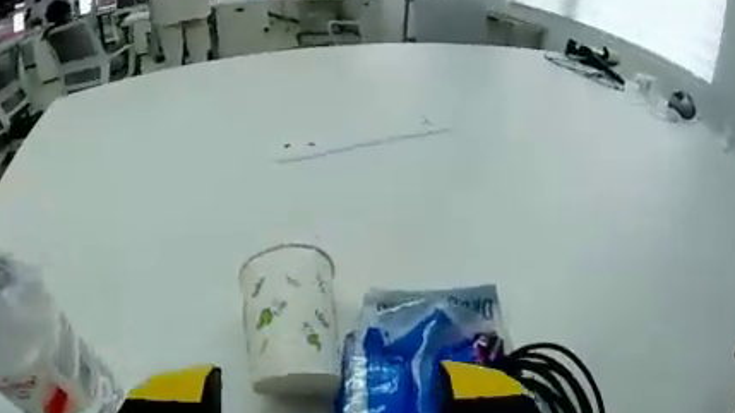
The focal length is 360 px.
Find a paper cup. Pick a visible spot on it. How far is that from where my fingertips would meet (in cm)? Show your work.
Where the fingertips would meet: pixel (320, 347), depth: about 12.4 cm
Paper cup: pixel (290, 326), depth: about 19.3 cm
Forward = object depth - fingertip depth = 19.3 - 12.4 = 6.9 cm
Right of the fingertips: about -1.8 cm
Down from the fingertips: about 1.5 cm
Straight-line distance = sqrt(forward^2 + right^2 + down^2) = sqrt(6.9^2 + (-1.8)^2 + 1.5^2) = 7.3 cm
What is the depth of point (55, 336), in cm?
12.5
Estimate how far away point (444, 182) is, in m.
0.42
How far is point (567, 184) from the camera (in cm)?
43.0
